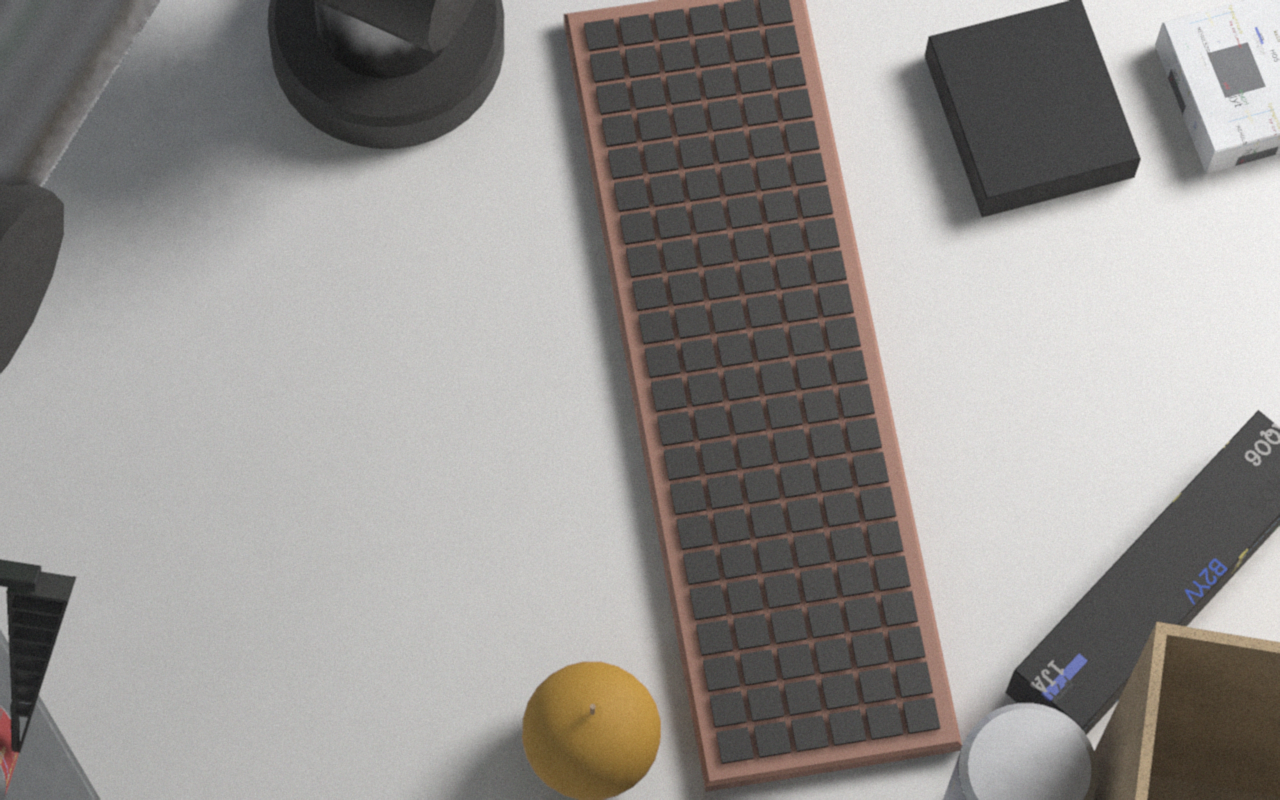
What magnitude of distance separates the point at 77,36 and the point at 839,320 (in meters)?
0.569

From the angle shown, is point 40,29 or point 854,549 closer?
point 40,29

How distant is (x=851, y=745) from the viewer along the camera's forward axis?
6.374 ft

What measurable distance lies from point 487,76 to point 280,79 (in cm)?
11.1

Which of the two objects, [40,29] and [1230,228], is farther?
[1230,228]

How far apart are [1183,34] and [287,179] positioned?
1.584 ft

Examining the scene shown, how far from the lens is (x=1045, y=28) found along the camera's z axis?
6.818 feet

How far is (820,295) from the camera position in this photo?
2.028 meters

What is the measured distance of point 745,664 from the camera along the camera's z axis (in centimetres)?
195.4

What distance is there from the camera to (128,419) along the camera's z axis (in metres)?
2.011

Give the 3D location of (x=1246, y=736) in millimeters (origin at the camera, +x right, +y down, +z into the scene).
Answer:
(291, 162, 1870)

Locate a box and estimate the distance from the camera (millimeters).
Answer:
(1031,107), 2061 millimeters

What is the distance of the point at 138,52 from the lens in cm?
208.7

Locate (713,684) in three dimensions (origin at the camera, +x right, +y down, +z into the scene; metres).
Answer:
(0.037, 0.142, 1.949)

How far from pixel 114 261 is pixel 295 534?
18.1cm

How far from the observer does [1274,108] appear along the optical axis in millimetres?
2061

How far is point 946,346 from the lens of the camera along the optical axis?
6.684ft

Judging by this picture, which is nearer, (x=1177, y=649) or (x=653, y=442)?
(x=1177, y=649)
